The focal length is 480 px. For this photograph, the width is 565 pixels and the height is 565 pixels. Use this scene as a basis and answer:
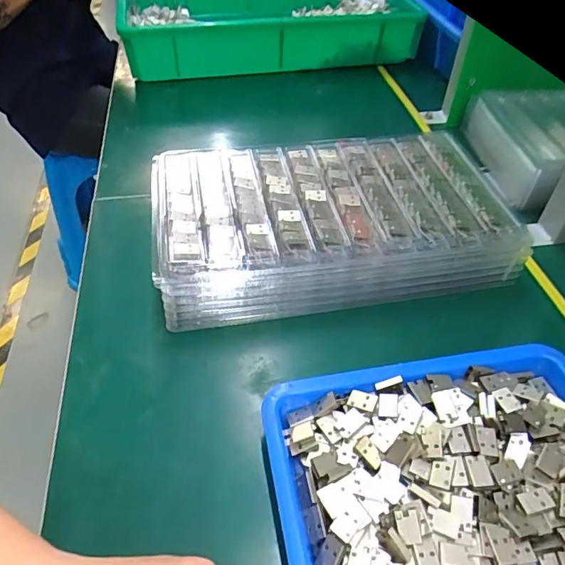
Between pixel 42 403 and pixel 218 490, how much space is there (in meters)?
1.05

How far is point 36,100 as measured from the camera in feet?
3.42

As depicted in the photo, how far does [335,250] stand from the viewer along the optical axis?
0.36 m

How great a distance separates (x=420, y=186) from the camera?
1.369 feet

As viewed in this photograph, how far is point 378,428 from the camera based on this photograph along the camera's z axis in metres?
0.30

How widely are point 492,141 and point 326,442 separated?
1.459 ft

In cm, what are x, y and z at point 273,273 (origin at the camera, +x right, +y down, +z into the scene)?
(-0.7, -0.7, 35.2)

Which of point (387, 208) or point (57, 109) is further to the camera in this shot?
point (57, 109)

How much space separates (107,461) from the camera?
0.30m

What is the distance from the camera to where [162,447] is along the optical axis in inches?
12.21

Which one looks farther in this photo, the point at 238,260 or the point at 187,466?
the point at 238,260

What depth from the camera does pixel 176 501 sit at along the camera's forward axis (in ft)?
0.96

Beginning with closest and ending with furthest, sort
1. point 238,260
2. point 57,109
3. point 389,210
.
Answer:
point 238,260 → point 389,210 → point 57,109

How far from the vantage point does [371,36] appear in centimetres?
67.3

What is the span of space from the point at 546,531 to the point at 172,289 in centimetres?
27.4

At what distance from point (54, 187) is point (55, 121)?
0.24 meters

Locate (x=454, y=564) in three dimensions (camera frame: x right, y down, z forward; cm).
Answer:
(9.0, 14.8, 25.0)

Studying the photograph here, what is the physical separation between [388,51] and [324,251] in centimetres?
48.5

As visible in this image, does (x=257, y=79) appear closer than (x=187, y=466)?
No

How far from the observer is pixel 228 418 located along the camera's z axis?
0.33 m

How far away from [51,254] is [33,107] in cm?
48.1

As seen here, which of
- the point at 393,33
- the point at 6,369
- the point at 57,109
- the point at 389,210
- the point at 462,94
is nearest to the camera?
the point at 389,210

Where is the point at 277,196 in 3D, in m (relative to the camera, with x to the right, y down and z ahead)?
(-0.004, -0.074, 0.405)
